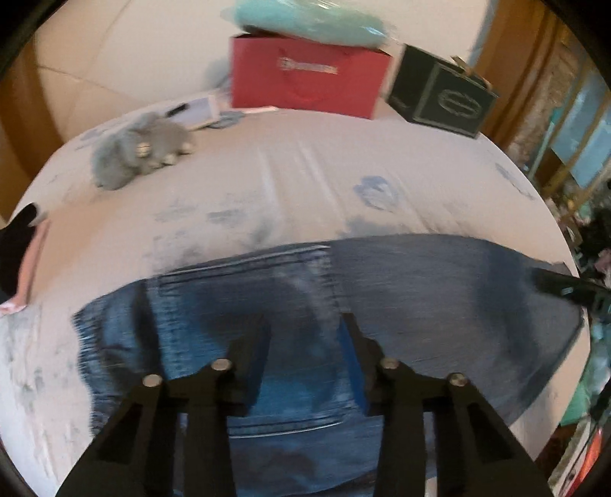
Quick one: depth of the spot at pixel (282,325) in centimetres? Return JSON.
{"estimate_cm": 14.3}
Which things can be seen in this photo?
A piece of blue fabric, a grey fluffy item, a red bag or box, a dark green box, a pale teal bundle and a black gripper are in view on and around a pale covered surface.
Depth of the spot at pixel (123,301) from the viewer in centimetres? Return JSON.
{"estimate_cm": 13.2}
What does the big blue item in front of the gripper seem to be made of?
It seems to be made of denim.
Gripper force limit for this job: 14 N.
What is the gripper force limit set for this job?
The gripper force limit is 14 N.
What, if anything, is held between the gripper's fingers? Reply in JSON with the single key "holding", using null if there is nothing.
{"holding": null}
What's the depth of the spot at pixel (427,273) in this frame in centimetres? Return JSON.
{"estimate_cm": 18.1}
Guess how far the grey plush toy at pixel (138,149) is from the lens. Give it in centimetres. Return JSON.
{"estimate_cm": 22.3}
